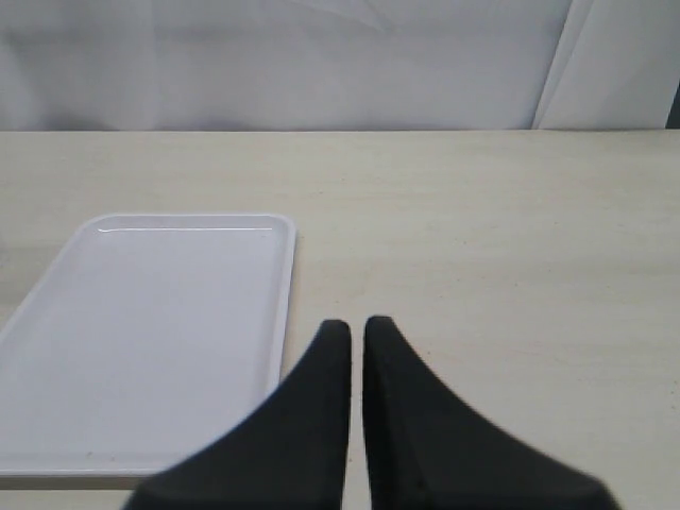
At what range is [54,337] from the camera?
35.6 centimetres

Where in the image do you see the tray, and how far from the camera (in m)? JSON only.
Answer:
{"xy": [149, 341], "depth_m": 0.352}

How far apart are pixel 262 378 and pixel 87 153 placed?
15.10 inches

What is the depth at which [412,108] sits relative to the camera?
0.618 meters

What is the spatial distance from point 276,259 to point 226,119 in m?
0.276

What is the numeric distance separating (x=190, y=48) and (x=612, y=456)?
0.539 meters

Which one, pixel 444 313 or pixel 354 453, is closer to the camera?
pixel 354 453

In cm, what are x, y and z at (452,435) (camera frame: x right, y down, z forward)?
(1.5, 2.6, 6.9)

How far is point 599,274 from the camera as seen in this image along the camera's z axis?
1.342ft

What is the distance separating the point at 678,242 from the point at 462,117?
0.882ft

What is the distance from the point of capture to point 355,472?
11.16 inches

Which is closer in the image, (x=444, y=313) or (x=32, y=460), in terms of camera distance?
(x=32, y=460)

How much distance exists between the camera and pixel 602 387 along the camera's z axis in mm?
322

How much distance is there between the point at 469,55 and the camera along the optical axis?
1.905 ft

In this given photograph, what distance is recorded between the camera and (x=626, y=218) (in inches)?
18.68

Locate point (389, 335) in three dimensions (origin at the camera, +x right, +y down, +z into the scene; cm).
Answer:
(1.0, 2.1, 10.7)

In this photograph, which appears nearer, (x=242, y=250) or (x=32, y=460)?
(x=32, y=460)

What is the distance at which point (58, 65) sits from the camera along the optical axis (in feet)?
1.959
